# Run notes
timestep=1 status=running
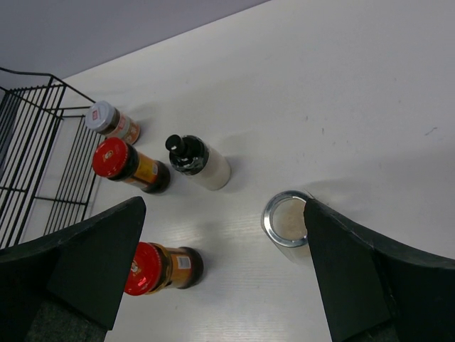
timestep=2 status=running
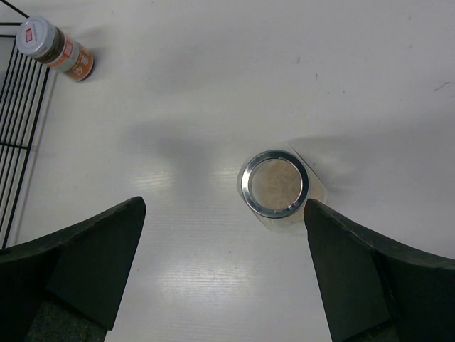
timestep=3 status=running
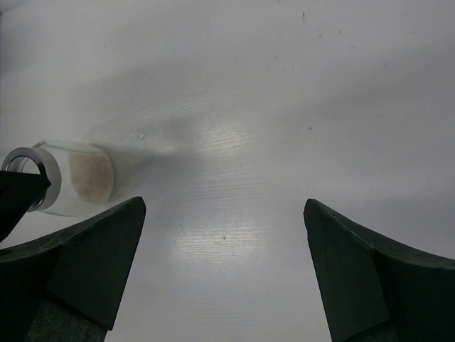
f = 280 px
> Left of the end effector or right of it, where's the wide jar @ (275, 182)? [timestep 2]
Right.
